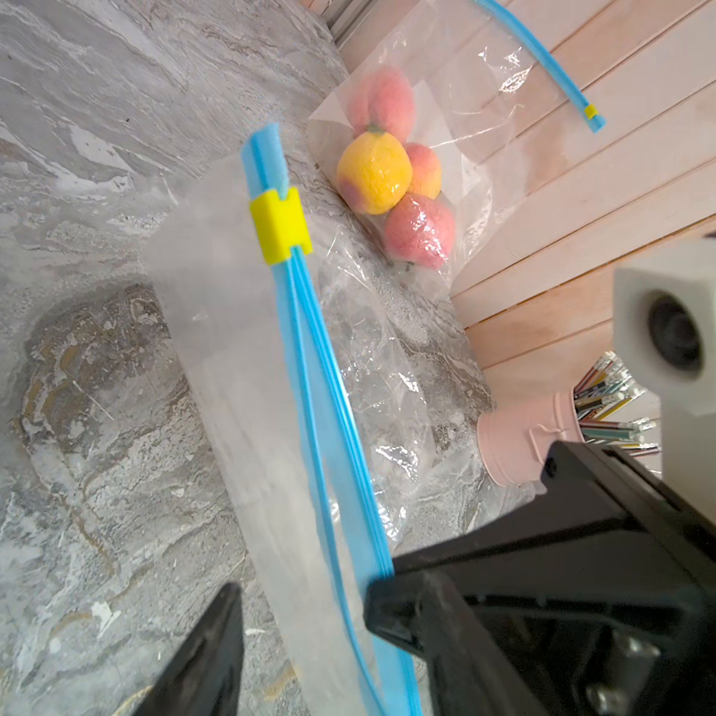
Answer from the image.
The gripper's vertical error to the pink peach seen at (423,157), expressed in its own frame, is 3.2 inches up.
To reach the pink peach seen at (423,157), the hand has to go right.
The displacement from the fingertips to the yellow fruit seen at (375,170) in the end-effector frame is 1.5 inches right, 2.8 inches up and 14.2 inches forward.
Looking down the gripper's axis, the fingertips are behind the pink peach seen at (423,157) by 16.1 inches.
